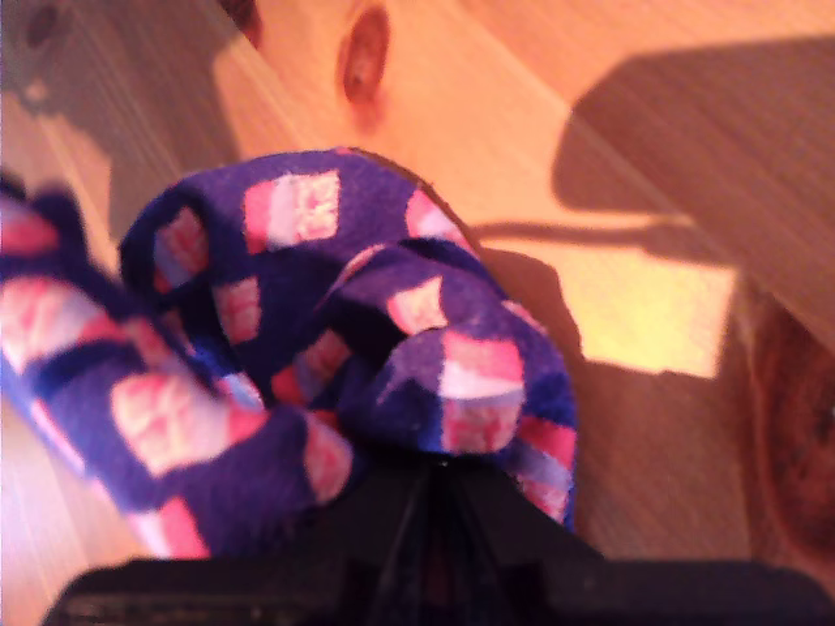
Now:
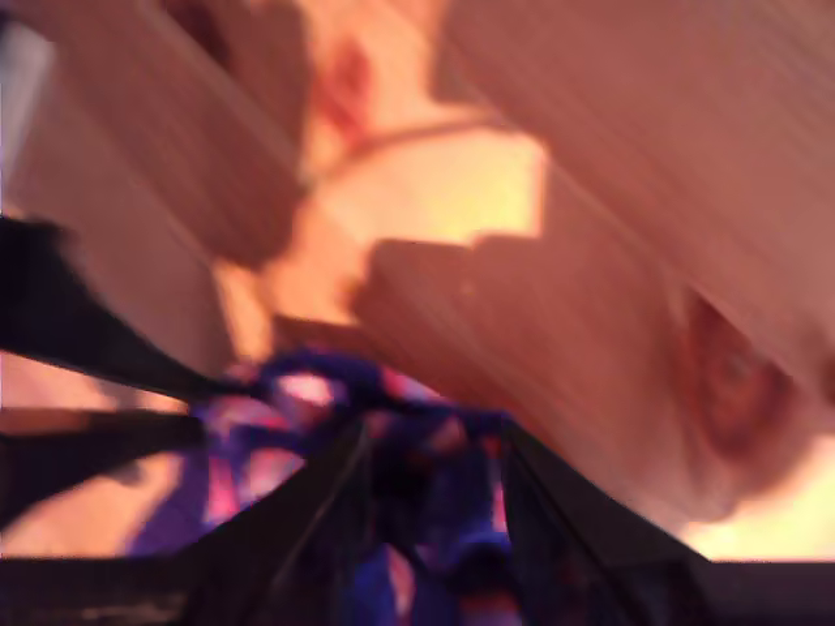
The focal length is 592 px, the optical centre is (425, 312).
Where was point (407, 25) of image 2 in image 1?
out of view
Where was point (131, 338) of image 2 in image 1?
moved
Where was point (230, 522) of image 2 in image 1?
on the gripper
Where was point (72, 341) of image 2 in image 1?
moved
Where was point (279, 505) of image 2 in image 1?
on the gripper
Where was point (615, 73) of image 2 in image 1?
out of view
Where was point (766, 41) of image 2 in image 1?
out of view
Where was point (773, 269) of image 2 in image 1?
out of view
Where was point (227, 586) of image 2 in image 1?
on the gripper
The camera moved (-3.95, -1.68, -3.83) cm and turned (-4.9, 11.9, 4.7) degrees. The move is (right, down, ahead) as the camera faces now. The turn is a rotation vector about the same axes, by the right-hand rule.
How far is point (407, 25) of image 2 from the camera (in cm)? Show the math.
Same point in image 1: out of view, so can't triangulate
Estimated depth ≈ 16.3 cm
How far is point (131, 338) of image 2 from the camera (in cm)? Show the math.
Same point in image 1: it moved, so can't triangulate
Estimated depth ≈ 16.0 cm
